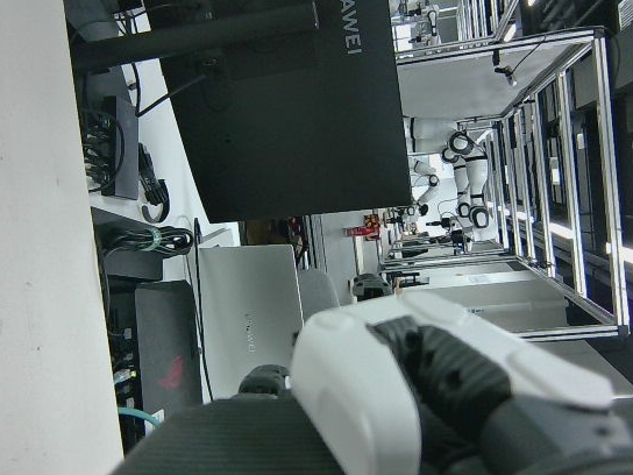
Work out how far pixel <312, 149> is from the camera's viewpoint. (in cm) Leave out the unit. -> 77.5
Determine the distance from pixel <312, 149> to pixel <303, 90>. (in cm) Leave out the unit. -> 8.5
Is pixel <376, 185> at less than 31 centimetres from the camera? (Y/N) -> N
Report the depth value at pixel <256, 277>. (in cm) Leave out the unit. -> 95.0
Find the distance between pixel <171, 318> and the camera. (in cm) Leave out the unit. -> 83.2
